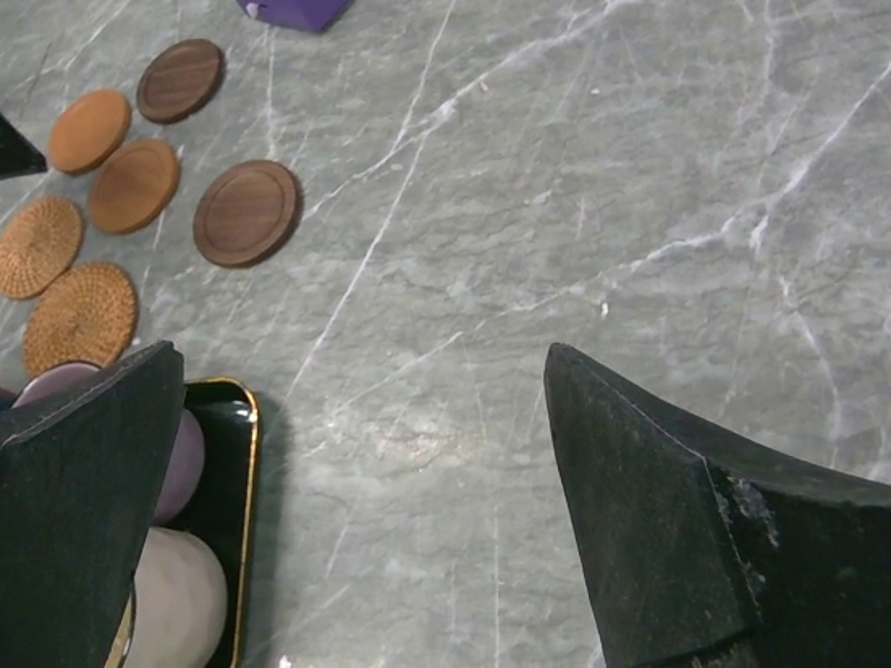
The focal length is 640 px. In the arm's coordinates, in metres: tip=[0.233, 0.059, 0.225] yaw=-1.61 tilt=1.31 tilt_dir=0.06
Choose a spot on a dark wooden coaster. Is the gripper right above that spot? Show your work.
Dark wooden coaster: at (249, 211)
Spot straight below the gripper: (534, 469)
Offset right in the picture ≈ -0.192 m
Offset up in the picture ≈ 0.193 m
Picture right, in the arm's axes = (cos(yaw), sin(yaw)) = (cos(-1.61), sin(-1.61)) = (-0.039, -0.999)
Picture up, in the arm's axes = (-sin(yaw), cos(yaw)) = (0.999, -0.039)
Move = offset right × picture right + offset up × picture up = -0.192 × (-0.039, -0.999) + 0.193 × (0.999, -0.039) = (0.200, 0.184) m
Goal = tip + move = (0.233, 0.059) + (0.200, 0.184) = (0.433, 0.243) m
Distance to move = √(0.200² + 0.184²) = 0.272 m
Lined up (within 0.02 m)? 0.272 ≥ 0.02, so no
